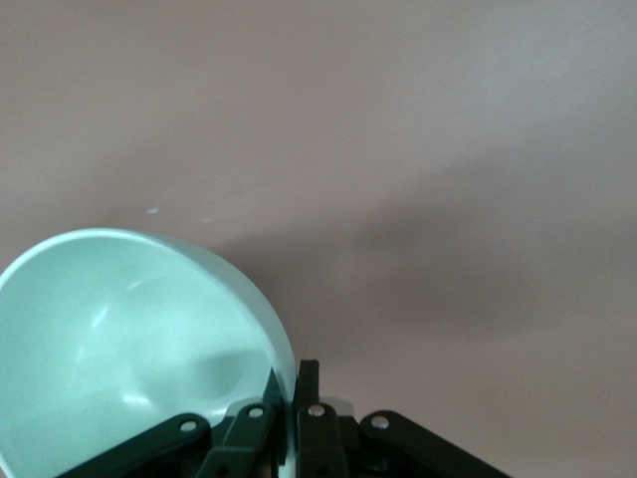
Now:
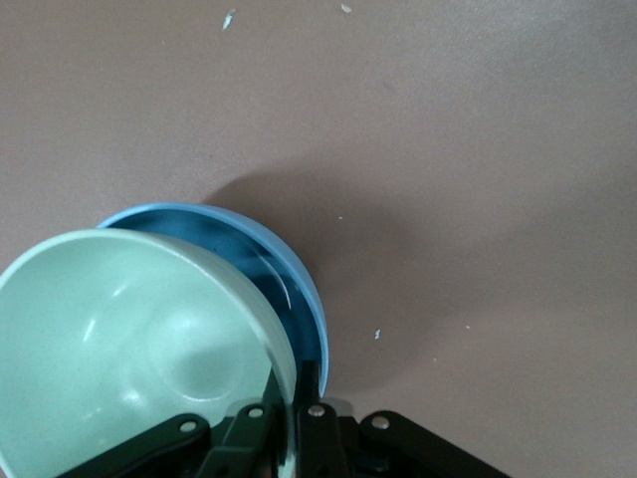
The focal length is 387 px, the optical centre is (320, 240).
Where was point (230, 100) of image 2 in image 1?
hidden
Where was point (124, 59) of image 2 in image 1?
[96, 215]
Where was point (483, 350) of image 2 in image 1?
hidden
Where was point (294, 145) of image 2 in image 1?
hidden
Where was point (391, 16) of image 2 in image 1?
[221, 226]
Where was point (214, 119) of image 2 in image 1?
hidden
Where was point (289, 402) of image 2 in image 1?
on the gripper
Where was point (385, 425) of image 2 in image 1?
on the gripper
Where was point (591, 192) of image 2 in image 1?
[310, 329]
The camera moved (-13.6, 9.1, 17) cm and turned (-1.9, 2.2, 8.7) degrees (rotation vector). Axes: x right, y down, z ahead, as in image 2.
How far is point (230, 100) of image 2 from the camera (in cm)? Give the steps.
Match in image 1: hidden, so can't triangulate
Estimated depth ≈ 19.4 cm
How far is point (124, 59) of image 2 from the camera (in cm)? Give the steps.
Match in image 1: (96, 215)
Lens distortion: small
With the camera's turn undone = (96, 215) rotated by (1.9, -2.2, -8.7) degrees = (73, 238)
Shift in y = 238 − 59 = 179 px
Pixels from centre = 238 − 240 = -2 px
Depth = (focal length × move down − pixels from centre × move ahead) ÷ shift = (387 × 9.1 − (-2) × 17) ÷ 179 = (3521.7 − (-34)) ÷ 179 = 3555.7 ÷ 179 = 19.9 cm
